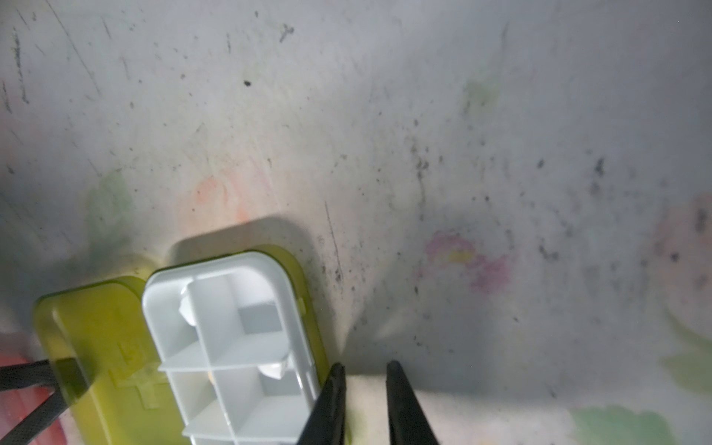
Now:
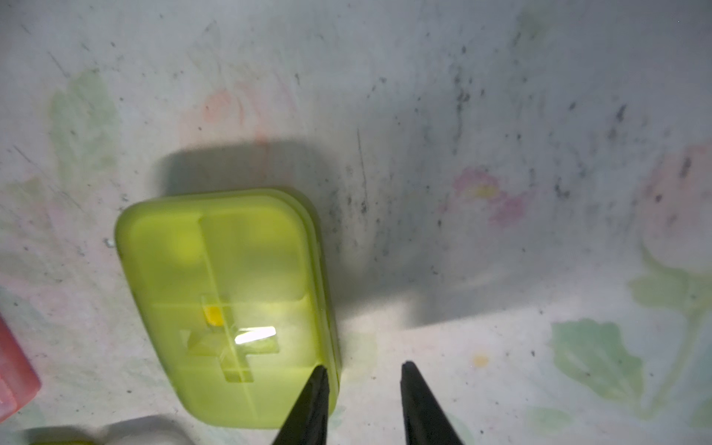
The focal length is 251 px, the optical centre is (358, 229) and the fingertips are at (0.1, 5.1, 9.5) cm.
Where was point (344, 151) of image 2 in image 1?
[315, 222]
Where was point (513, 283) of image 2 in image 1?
[510, 357]
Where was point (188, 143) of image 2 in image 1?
[184, 222]
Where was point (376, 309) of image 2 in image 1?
[361, 383]
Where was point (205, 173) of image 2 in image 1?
[199, 248]
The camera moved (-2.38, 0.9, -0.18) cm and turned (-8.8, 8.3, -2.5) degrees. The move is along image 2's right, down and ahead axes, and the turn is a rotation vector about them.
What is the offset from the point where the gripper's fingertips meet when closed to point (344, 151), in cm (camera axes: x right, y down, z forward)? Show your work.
Match in image 1: (315, 222)
Lens distortion: small
Without the rotation = (315, 222) rotated by (8.8, -8.3, 2.5) degrees = (276, 179)
Parallax in x = 276 − 344 = -68 px
Pixels from centre = 276 − 358 = -82 px
Depth = (focal length × move right − pixels from centre × move ahead) / parallax = (251 × (-2.38) − (-82) × (-0.18)) / (-68) = (-597.38 − 14.76) / (-68) = -612.14 / (-68) = 9.0 cm
Right of the camera ≈ -0.5 cm
Down from the camera ≈ -2.6 cm
Offset = (right, down, depth) − fingertips = (-0.5, -2.6, 9.0) − (0.1, 5.1, 9.5) = (-0.6, -7.7, -0.5) cm
Between the fingers? no
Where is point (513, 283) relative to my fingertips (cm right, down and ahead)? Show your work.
Match in image 1: (510, 357)
Lens distortion: small
Without the rotation = (510, 357) rotated by (8.8, -8.3, 2.5) degrees = (453, 310)
Parallax in x = 453 − 513 = -60 px
Pixels from centre = 453 − 358 = 95 px
Depth = (focal length × move right − pixels from centre × move ahead) / parallax = (251 × (-2.38) − 95 × (-0.18)) / (-60) = (-597.38 − (-17.1)) / (-60) = -580.28 / (-60) = 9.7 cm
Right of the camera ≈ 6.0 cm
Down from the camera ≈ 1.9 cm
Offset = (right, down, depth) − fingertips = (6.0, 1.9, 9.7) − (0.1, 5.1, 9.5) = (5.9, -3.2, 0.2) cm
Between the fingers? no
